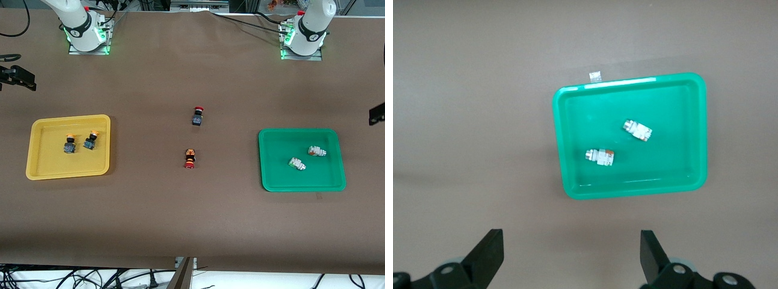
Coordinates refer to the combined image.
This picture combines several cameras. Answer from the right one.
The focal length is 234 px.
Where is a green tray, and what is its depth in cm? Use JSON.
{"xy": [573, 108], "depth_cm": 54.8}
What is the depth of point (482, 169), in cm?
59.5
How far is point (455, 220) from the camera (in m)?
0.635
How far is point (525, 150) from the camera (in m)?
0.577
